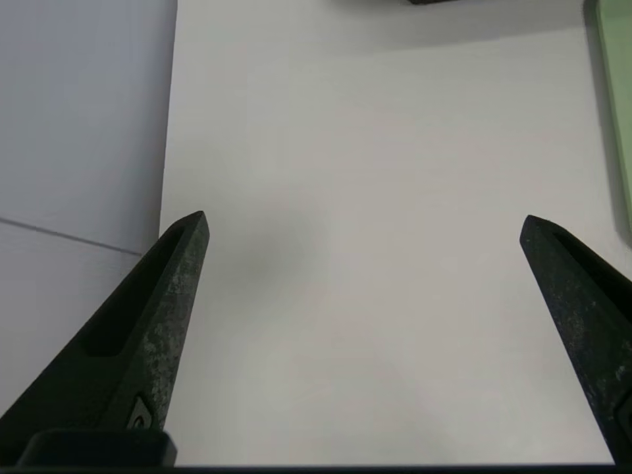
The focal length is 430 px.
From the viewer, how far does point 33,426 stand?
0.209ft

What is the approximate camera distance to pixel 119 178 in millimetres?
408

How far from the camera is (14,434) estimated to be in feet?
0.206

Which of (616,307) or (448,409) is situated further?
(448,409)

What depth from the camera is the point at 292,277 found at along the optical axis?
1.270ft

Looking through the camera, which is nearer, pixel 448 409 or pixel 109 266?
pixel 448 409

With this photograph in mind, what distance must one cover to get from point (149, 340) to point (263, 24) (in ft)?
1.470

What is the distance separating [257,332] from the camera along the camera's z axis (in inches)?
15.09

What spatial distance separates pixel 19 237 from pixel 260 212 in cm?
18.9

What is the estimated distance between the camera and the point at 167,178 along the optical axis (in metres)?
0.441

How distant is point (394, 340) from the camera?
1.165 ft

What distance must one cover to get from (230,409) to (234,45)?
36.7 cm

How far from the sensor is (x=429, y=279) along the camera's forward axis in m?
0.359

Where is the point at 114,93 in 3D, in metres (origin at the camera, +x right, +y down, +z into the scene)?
(-0.189, -0.134, 0.403)

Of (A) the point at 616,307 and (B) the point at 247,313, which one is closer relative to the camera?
(A) the point at 616,307

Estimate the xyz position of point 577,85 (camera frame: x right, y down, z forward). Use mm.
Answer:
(230, -134, 364)

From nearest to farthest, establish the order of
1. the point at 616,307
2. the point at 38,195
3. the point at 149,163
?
the point at 616,307, the point at 38,195, the point at 149,163

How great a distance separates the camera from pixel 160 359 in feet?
0.291

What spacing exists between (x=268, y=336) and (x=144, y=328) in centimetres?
30.8

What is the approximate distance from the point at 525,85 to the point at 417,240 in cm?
17.3

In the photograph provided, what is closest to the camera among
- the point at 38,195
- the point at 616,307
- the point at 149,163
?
the point at 616,307

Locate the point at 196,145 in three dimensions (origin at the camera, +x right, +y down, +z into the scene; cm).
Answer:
(-12.3, -9.4, 44.1)

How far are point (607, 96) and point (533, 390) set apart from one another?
0.842 feet
